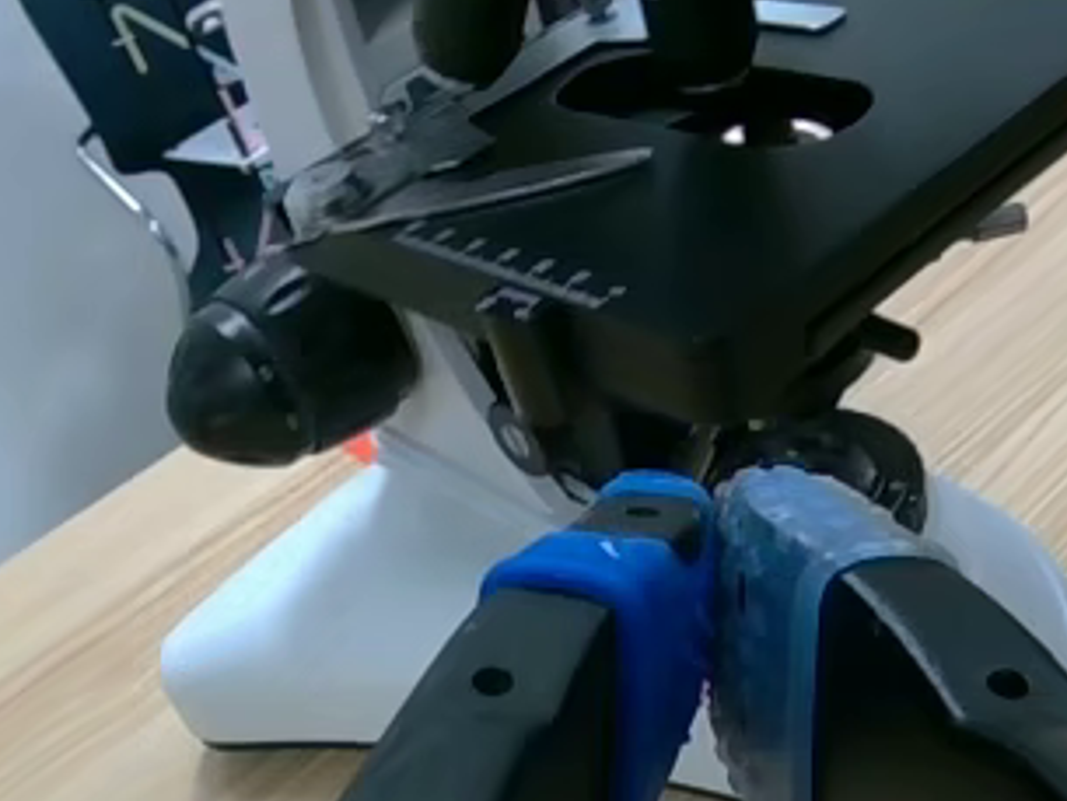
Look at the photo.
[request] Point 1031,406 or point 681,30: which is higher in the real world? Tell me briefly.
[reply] Point 681,30 is higher.
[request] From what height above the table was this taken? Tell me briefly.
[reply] It's 29.8 cm up.
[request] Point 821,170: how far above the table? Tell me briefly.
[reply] It's 18.4 cm up.
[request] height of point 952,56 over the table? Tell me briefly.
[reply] Its height is 18.4 cm.
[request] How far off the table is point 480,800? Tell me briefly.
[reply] It's 23.7 cm up.
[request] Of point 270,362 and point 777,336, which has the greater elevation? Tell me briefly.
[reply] It's point 777,336.
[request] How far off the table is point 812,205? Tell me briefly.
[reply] Its height is 18.3 cm.
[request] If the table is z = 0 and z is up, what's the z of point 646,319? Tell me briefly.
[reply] Its height is 18.3 cm.
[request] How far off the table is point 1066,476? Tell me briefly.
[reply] Its height is 0.0 cm.
